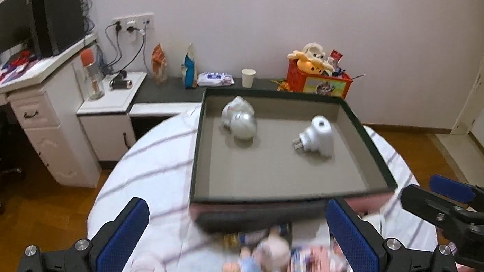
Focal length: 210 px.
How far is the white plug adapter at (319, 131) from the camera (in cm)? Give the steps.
Real span ≈ 6.0 cm
Edges: (314, 152), (323, 116)
Span in the image = √((323 - 314)² + (152 - 116)²) = 37 px
Depth = focal length × real span / span in the image = 210 × 6.0 / 37 = 34.1 cm
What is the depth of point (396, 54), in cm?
114.0
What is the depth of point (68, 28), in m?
0.690
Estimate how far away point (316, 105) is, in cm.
40.6
